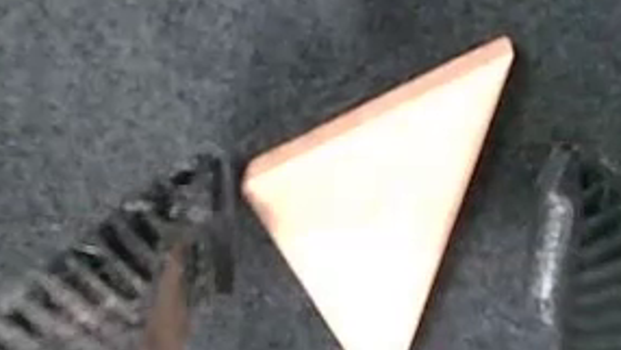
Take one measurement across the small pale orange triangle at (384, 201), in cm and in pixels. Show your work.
Actual size ≈ 2.5 cm
Endpoints: (261, 157), (453, 226)
Size in pixels = √((453 − 261)² + (226 − 157)²) = 204 px
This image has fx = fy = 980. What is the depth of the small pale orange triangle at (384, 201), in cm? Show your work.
Depth = focal length × actual size ÷ size in pixels = 980 × 2.5 ÷ 204 = 12.0 cm
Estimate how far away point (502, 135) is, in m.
0.123
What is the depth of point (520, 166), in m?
0.124
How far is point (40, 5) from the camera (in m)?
0.123
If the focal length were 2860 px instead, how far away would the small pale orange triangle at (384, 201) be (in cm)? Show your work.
Depth = focal length × actual size ÷ size in pixels = 2860 × 2.5 ÷ 204 = 35.0 cm
